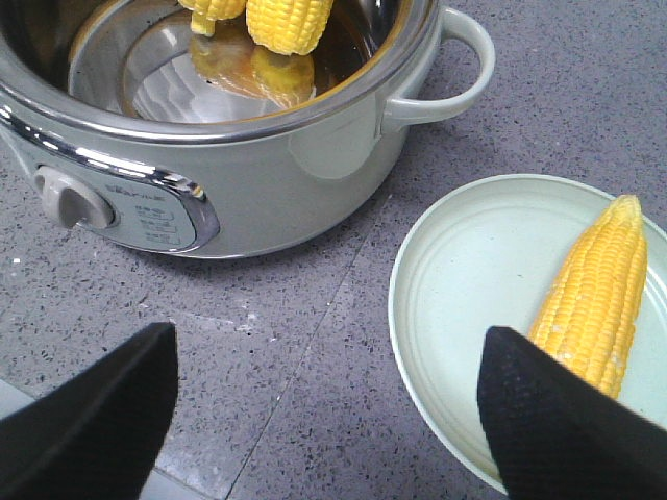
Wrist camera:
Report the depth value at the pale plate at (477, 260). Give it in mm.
335 millimeters
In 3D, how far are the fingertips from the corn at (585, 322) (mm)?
207 millimeters
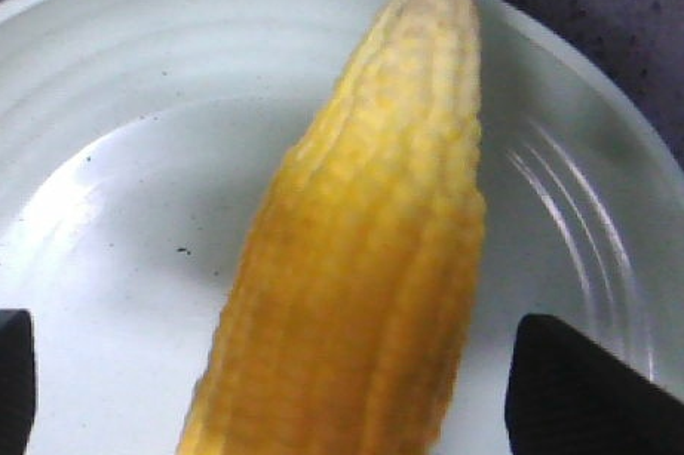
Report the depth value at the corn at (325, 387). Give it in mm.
115 millimeters
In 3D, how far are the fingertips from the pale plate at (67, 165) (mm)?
77 millimeters
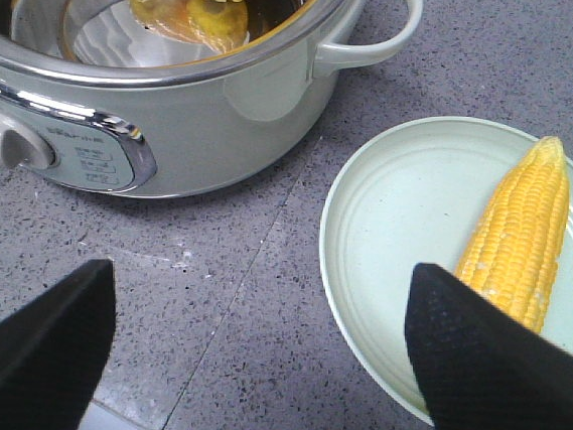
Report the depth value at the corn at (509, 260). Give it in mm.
277 millimeters
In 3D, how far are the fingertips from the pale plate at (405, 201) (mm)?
234 millimeters
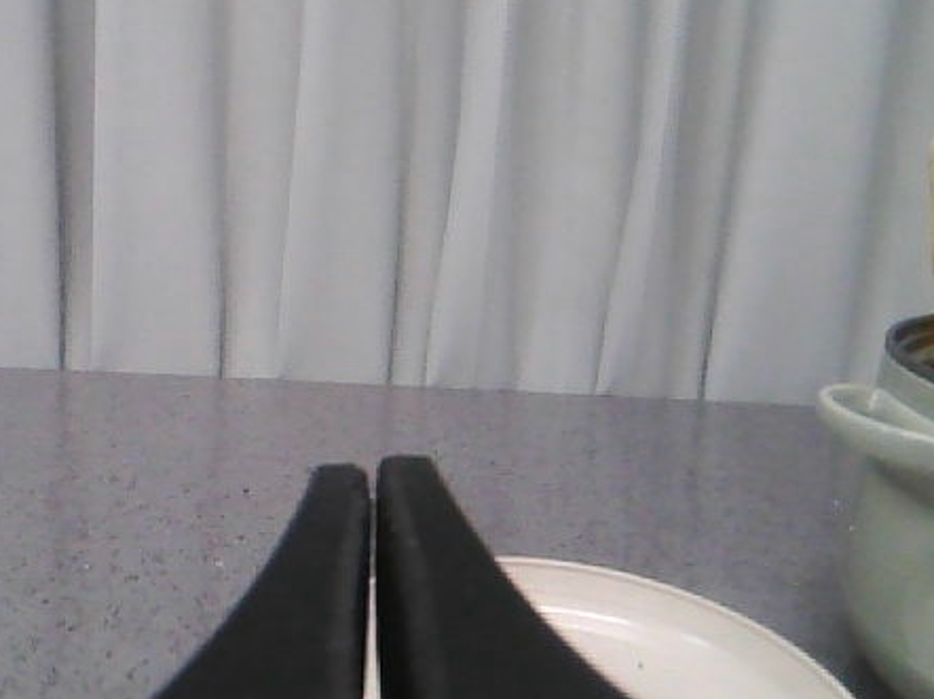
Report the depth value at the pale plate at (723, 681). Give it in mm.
392 millimeters
